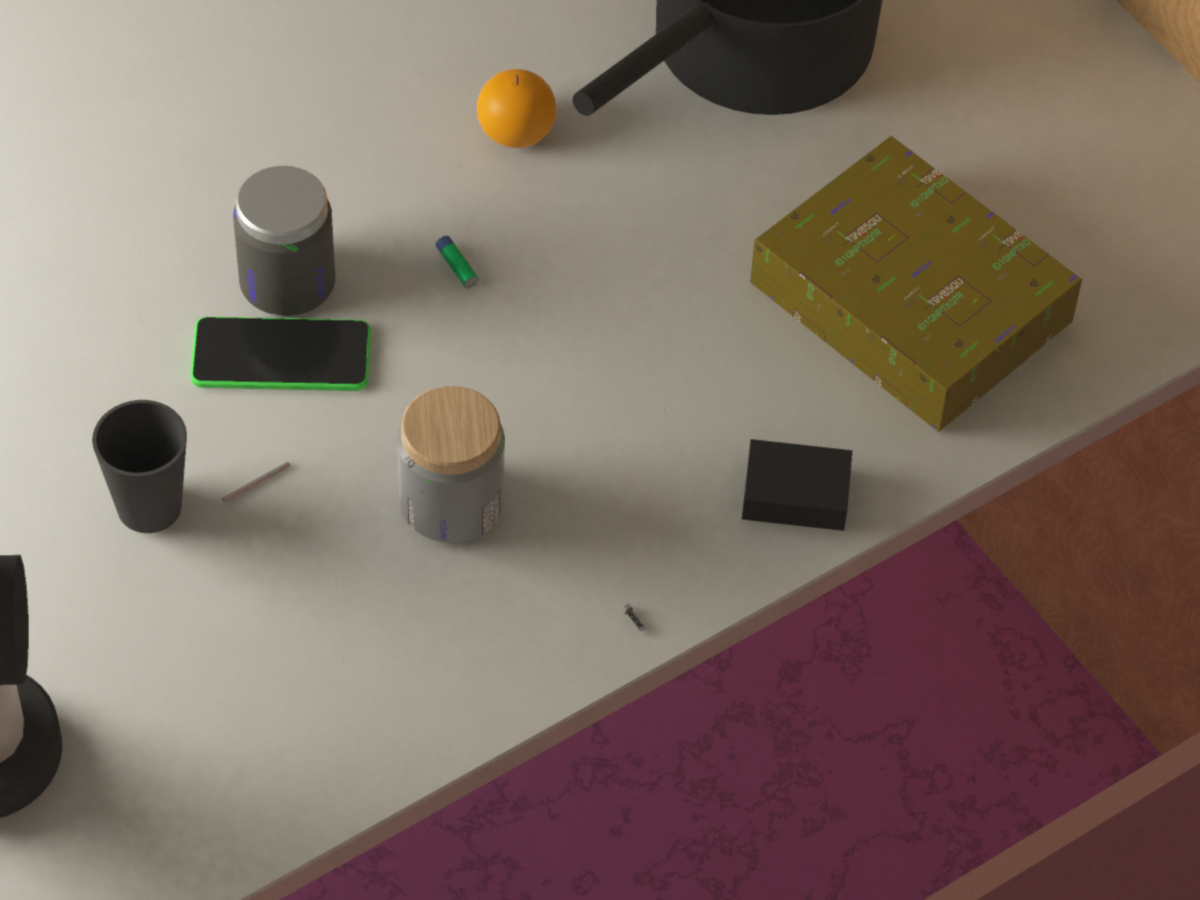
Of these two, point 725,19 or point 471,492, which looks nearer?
point 471,492

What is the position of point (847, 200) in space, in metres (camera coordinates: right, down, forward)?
(0.205, -0.206, 2.762)

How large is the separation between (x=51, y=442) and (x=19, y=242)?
0.210 meters

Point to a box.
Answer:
(797, 485)

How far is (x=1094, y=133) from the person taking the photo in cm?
289.0

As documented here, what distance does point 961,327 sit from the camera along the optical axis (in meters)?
2.688

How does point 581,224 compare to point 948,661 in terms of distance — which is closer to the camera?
point 581,224

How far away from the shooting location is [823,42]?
2.827 m

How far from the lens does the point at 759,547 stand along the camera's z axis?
8.619ft

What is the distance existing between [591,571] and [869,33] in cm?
57.9

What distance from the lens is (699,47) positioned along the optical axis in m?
2.853

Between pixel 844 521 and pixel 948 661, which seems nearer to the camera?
pixel 844 521

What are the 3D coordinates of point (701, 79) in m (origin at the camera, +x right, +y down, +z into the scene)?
(0.088, -0.320, 2.883)

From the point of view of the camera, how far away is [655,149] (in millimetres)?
2865

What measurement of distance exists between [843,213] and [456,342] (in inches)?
13.24

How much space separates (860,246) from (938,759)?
0.974 meters

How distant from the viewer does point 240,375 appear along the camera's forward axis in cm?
270.1

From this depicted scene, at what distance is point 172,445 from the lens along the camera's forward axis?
259.9 centimetres
